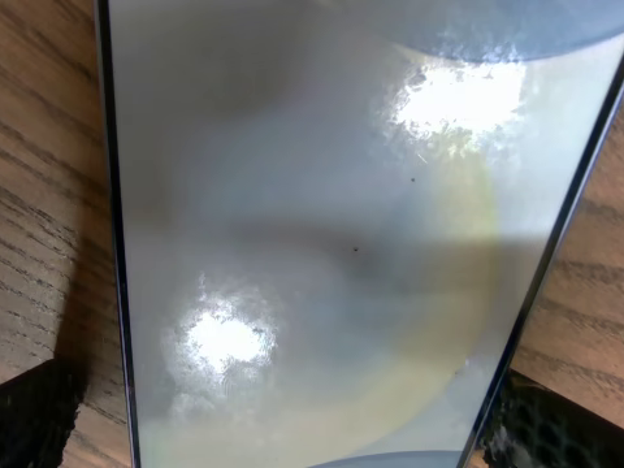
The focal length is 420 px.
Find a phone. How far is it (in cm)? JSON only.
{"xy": [354, 138], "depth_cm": 7.3}
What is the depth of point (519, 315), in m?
0.088
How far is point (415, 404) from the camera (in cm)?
9.8
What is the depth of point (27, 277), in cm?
8.6
